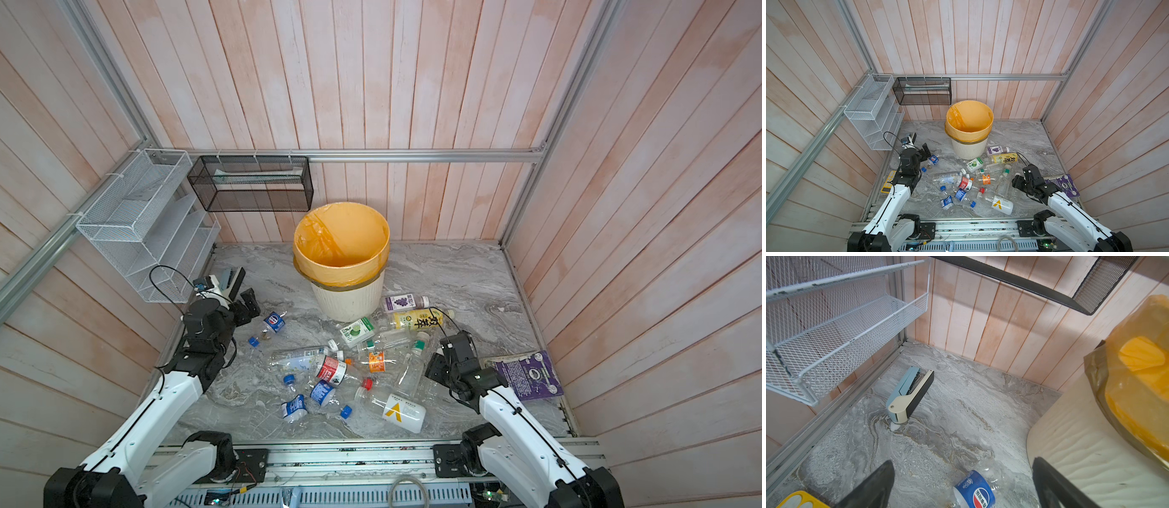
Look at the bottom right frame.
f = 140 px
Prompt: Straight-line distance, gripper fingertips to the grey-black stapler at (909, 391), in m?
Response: ~0.273 m

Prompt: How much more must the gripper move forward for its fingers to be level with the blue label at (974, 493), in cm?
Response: ~6.3 cm

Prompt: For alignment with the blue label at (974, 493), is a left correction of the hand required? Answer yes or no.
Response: no

